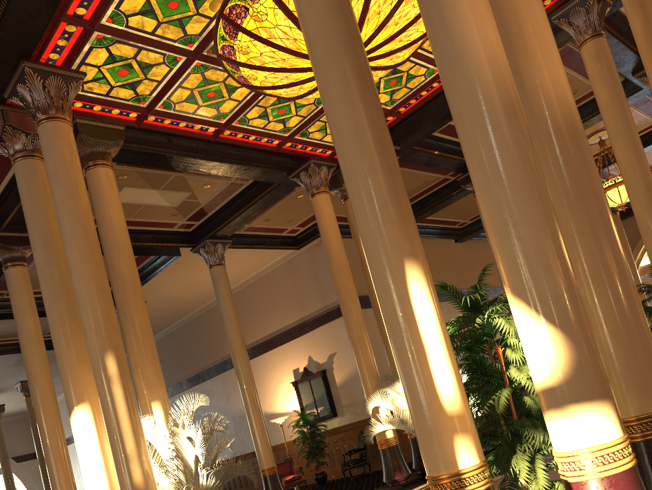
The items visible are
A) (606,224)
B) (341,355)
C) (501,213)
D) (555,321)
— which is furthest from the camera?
(341,355)

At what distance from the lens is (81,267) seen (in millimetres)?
6506

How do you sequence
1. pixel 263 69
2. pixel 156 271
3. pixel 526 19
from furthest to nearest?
pixel 156 271 > pixel 263 69 > pixel 526 19

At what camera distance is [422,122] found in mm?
10821

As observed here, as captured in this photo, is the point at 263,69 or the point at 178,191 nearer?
the point at 263,69

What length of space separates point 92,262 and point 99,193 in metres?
1.71

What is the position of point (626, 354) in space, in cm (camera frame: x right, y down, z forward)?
(174, 62, 329)

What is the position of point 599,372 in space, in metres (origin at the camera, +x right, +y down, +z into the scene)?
(1.31, 0.59, 2.72)

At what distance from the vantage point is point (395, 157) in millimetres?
3777

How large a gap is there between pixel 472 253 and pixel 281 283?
6681mm

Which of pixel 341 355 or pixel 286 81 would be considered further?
pixel 341 355

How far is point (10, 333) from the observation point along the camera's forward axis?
1665 cm

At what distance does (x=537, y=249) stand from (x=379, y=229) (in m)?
1.00

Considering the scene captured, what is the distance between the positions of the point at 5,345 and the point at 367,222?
16797 millimetres

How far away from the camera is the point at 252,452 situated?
17.9m

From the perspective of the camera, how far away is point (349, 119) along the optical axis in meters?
3.77

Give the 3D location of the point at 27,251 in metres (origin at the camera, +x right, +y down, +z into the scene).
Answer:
(-4.98, 0.15, 10.59)

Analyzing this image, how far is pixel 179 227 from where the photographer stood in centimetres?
1295

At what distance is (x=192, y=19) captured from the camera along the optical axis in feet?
24.4

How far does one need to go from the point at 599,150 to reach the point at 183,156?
9867 millimetres

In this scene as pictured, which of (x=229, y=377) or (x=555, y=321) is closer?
(x=555, y=321)

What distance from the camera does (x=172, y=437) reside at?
661 cm

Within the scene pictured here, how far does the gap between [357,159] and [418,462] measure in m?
7.76
